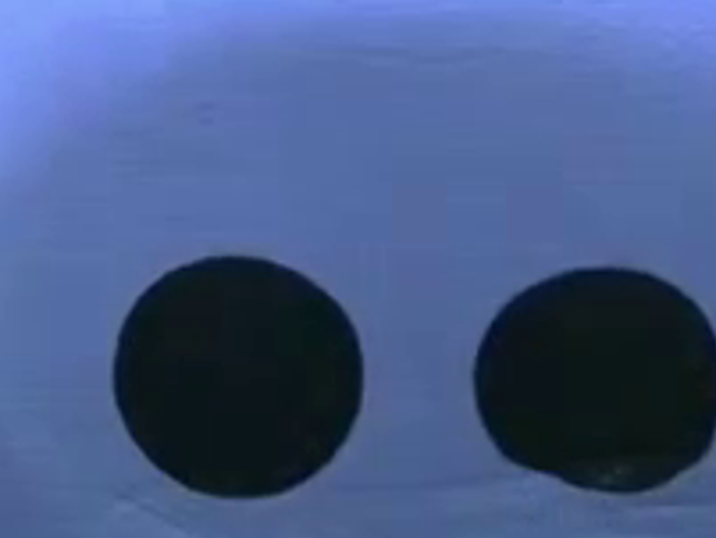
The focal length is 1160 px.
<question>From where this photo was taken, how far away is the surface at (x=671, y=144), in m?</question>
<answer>0.075 metres</answer>
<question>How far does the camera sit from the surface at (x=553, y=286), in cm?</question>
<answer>7.7 centimetres</answer>
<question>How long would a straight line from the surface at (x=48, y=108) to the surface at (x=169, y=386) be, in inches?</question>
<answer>0.8 inches</answer>
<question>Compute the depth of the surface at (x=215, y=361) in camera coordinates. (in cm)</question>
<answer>7.6 centimetres</answer>
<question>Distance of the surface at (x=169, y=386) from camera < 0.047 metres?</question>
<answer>no</answer>
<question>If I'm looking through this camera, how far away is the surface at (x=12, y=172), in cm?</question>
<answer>7.2 centimetres</answer>
